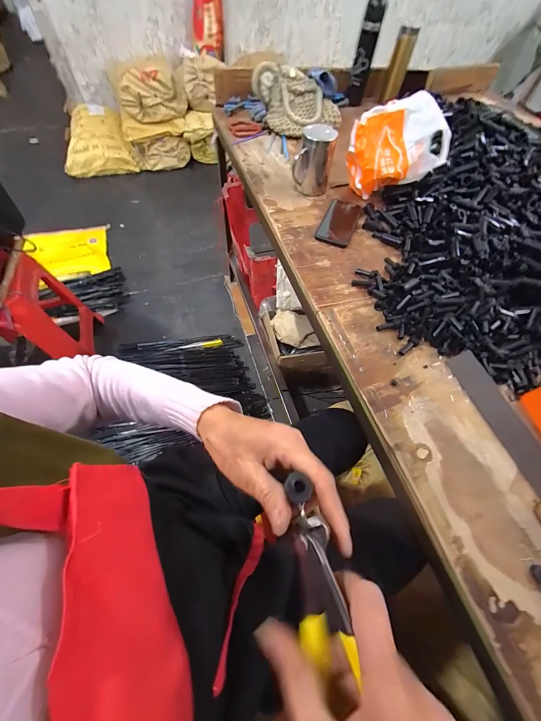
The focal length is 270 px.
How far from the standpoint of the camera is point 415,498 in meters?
0.351

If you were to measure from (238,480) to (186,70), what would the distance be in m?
2.268

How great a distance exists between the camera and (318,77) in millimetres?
790

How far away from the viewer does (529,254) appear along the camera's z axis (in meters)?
0.495

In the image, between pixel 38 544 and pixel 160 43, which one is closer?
pixel 38 544

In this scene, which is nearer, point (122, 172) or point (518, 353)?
point (518, 353)

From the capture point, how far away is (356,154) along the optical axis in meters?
0.577

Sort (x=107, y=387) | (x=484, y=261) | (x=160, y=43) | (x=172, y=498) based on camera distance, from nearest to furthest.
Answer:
(x=107, y=387) < (x=172, y=498) < (x=484, y=261) < (x=160, y=43)

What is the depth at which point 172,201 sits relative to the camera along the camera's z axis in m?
1.854

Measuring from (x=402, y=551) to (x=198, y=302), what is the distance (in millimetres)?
1300

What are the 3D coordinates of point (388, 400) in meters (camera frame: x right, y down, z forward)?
(0.181, 0.061, 0.416)

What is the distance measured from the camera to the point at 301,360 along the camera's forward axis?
104.3cm

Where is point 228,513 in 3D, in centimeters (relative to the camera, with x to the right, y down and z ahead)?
(-6.6, 24.0, 42.3)

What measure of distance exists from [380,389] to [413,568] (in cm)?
25.1

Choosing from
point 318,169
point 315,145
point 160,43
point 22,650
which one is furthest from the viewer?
point 160,43

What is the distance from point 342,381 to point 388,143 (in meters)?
0.520

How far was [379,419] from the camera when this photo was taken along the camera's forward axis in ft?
1.315

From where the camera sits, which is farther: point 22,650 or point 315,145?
point 315,145

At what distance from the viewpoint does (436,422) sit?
403mm

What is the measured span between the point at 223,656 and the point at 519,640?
32.6 cm

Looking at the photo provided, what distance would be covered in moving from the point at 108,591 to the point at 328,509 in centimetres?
16.0

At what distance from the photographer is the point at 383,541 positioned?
15.57 inches

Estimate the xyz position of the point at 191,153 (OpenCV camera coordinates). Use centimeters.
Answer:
(-56.1, -146.3, 190.6)
